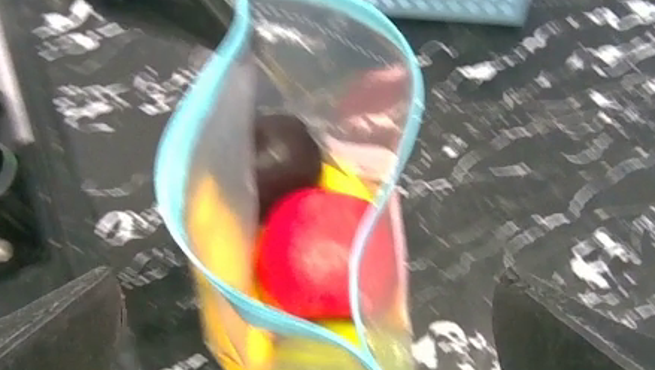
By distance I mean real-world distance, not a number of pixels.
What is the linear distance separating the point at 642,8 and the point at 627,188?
0.606ft

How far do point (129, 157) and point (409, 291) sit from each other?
0.265 meters

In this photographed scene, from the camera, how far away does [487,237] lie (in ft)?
1.578

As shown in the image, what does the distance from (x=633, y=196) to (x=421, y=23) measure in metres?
0.236

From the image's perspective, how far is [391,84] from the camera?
278 mm

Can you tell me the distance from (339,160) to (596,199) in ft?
0.790

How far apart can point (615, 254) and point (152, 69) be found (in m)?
0.422

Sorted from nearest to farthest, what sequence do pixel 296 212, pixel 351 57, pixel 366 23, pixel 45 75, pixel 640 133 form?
pixel 366 23, pixel 351 57, pixel 296 212, pixel 640 133, pixel 45 75

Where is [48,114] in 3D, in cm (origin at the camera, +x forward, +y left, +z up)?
(58.8, 25.7, 6.5)

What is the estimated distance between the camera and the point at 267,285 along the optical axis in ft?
1.088

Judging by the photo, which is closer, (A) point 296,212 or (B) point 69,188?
(A) point 296,212

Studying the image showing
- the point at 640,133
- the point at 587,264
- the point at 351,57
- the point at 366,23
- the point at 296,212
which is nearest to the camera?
the point at 366,23

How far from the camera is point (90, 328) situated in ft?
0.401

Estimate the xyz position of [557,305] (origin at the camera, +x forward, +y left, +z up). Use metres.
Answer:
(0.119, -0.042, -0.022)

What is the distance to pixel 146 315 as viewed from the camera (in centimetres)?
48.0

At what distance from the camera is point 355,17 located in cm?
26.2

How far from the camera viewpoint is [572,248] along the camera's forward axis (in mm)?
470

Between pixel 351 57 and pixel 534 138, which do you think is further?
pixel 534 138

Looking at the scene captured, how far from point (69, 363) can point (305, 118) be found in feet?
0.780

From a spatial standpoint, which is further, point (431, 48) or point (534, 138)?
point (431, 48)

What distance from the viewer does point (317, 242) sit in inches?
12.83

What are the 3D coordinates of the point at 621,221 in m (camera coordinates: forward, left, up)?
(0.476, -0.215, -0.027)

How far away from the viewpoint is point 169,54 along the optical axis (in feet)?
1.991
